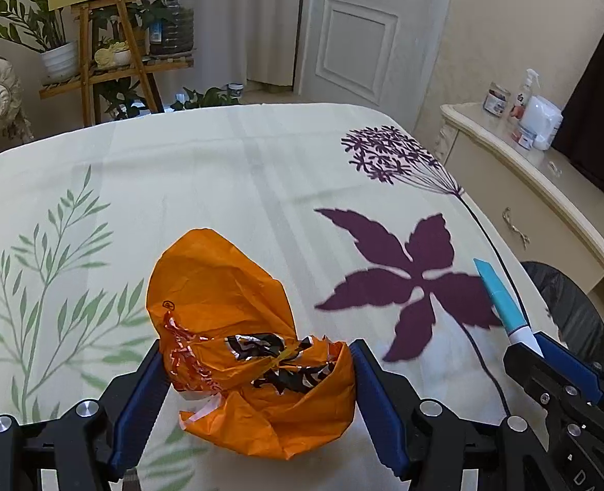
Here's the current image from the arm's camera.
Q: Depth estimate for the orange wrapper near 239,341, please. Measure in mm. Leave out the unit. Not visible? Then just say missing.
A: 90
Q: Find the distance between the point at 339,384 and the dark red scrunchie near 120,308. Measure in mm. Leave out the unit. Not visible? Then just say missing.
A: missing
